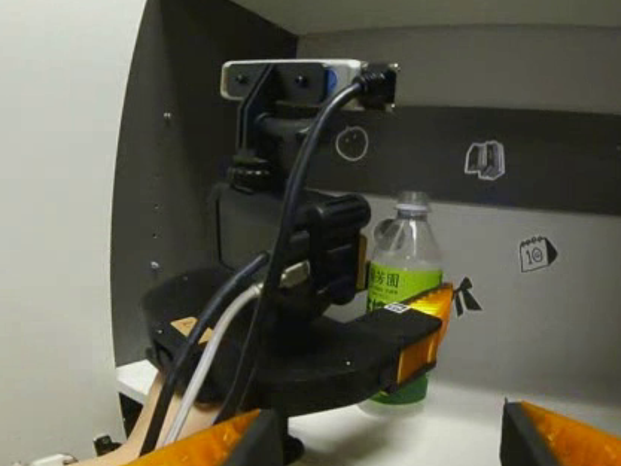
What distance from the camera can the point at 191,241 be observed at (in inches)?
18.54

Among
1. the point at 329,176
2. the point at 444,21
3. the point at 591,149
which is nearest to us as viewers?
the point at 591,149

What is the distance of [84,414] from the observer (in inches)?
14.41

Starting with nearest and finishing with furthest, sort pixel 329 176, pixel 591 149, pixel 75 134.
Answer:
1. pixel 75 134
2. pixel 591 149
3. pixel 329 176

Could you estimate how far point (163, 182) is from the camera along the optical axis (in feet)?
1.408

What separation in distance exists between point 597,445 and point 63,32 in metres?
0.417

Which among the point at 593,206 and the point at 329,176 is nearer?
the point at 593,206

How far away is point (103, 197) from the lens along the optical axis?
0.373 metres

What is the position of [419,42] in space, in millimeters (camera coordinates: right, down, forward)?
(113, -235, 469)

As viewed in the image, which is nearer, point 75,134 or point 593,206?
point 75,134

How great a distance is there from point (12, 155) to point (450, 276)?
41.8cm

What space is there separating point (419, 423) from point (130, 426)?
10.82 inches

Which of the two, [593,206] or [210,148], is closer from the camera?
[593,206]

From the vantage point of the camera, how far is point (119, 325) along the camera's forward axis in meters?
0.406

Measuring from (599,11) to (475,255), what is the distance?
0.305m

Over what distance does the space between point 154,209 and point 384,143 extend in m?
0.250

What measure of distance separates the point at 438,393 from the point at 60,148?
406 millimetres

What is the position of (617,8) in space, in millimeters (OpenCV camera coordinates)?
(275, -234, 324)

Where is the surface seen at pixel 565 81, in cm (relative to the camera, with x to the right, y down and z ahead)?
(24.6, -16.8, 39.6)

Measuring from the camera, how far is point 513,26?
1.369 ft

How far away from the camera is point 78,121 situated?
33.9 centimetres

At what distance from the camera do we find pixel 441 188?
1.534 ft

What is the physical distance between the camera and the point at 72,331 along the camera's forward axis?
0.357m
